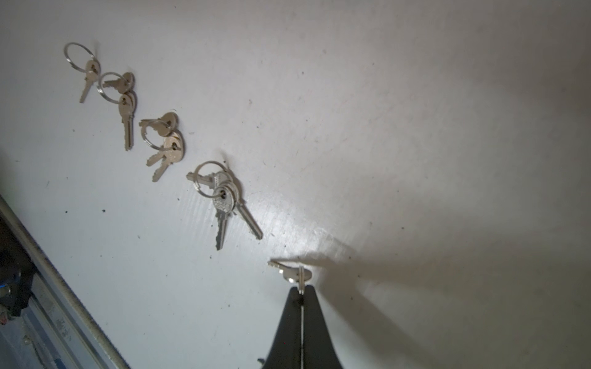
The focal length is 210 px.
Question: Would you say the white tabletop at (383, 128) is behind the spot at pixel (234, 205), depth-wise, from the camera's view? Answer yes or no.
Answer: No.

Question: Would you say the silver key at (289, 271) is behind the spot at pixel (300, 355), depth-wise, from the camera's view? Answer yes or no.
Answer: Yes.

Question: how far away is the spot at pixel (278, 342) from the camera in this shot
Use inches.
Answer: 2.5 in.

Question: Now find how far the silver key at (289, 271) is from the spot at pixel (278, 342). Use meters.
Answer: 0.048 m.

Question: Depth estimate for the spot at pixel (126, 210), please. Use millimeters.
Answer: 167 mm.

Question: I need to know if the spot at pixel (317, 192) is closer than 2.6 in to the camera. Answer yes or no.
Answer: No.

